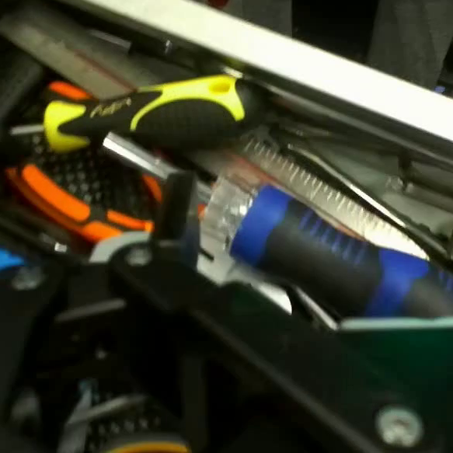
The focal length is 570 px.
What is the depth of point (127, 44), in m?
0.34
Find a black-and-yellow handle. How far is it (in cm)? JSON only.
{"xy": [182, 112], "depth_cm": 28.7}
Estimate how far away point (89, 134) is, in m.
0.29
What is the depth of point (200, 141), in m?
0.30
